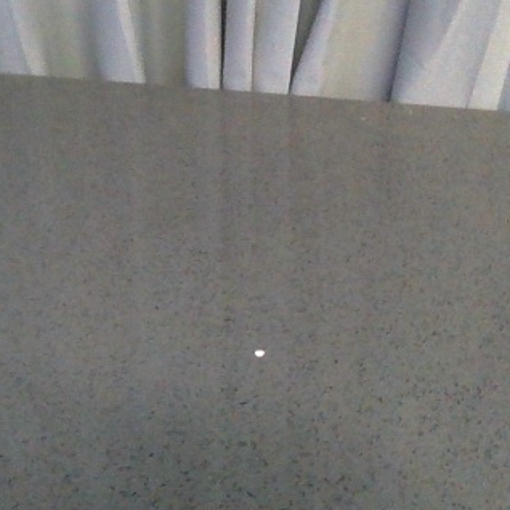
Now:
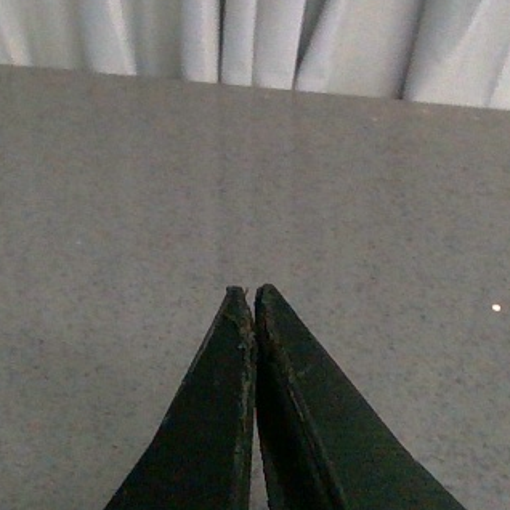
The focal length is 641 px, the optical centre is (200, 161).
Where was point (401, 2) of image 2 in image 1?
[386, 11]
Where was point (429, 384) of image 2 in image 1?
[408, 337]
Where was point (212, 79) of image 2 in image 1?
[215, 86]
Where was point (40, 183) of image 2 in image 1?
[59, 175]
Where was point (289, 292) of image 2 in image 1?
[285, 262]
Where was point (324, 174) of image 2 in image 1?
[317, 165]
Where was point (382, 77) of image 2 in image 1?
[370, 83]
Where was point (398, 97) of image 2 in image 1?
[385, 99]
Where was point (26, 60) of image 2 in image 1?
[43, 71]
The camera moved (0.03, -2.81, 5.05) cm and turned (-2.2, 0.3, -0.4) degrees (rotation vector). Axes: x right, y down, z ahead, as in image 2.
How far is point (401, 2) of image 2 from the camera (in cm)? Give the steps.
Match in image 1: (386, 11)
Lens distortion: small
Without the rotation = (386, 11) rotated by (2.2, -0.3, 0.4) degrees = (385, -14)
Shift in x = 385 - 401 = -16 px
Pixels from centre = 385 - 200 = 185 px
Depth = (focal length * move right - pixels from centre * move ahead) / shift = (641 * 0.03 - 185 * 5.05) / (-16) = (19.23 - 934.25) / (-16) = -915.02 / (-16) = 57.2 cm
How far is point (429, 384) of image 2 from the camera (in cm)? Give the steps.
Match in image 1: (408, 337)
Lens distortion: small
Without the rotation = (408, 337) rotated by (2.2, -0.3, 0.4) degrees = (401, 312)
Shift in y = 312 - 384 = -72 px
Pixels from centre = 312 - 161 = 151 px
Depth = (focal length * move down - pixels from centre * move ahead) / shift = (641 * (-2.81) - 151 * 5.05) / (-72) = (-1801.21 - 762.55) / (-72) = -2563.76 / (-72) = 35.6 cm
